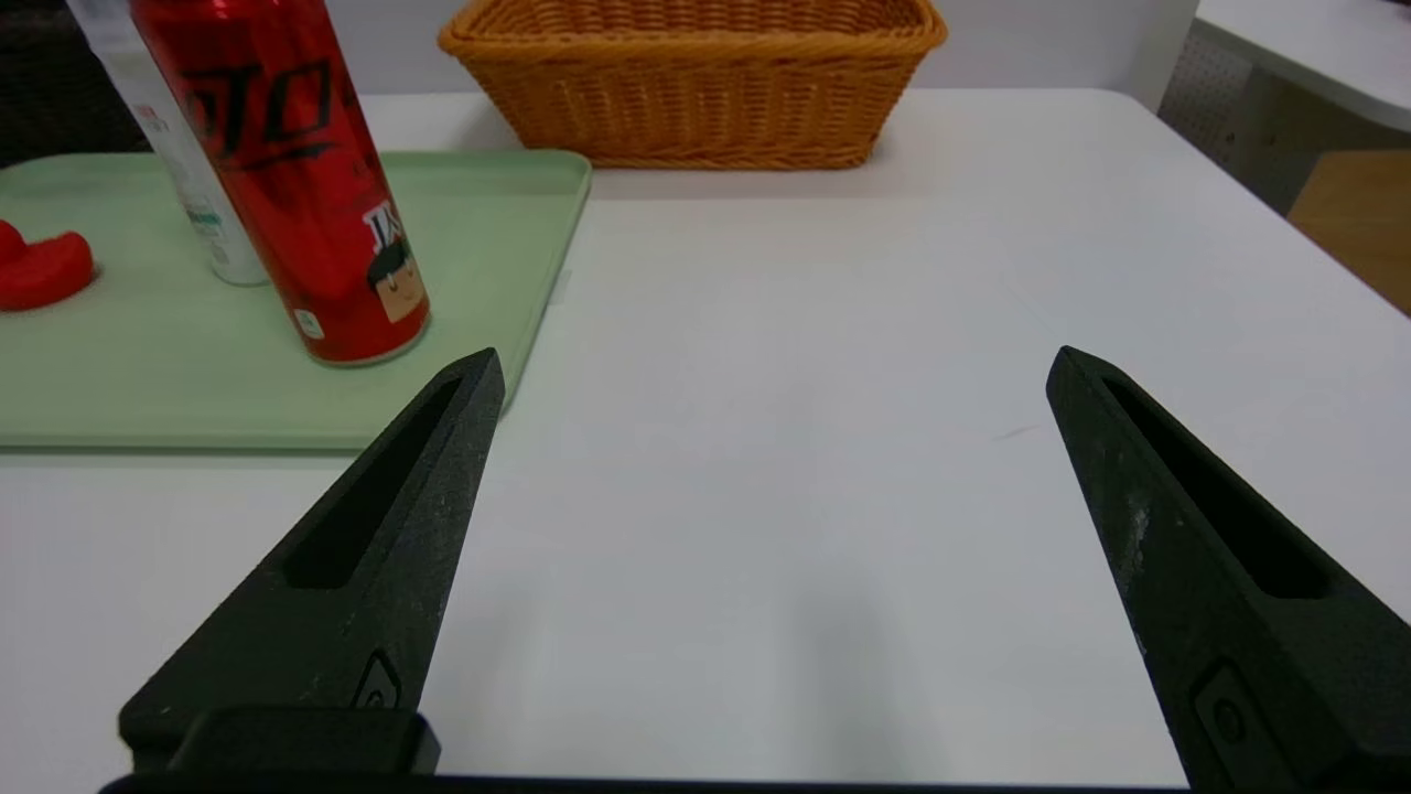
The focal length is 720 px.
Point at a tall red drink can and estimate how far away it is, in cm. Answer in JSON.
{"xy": [247, 53], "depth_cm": 22.5}
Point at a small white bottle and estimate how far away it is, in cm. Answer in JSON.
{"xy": [115, 42], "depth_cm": 28.4}
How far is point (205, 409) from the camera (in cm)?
29.0
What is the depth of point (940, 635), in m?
0.210
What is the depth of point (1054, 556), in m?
0.230
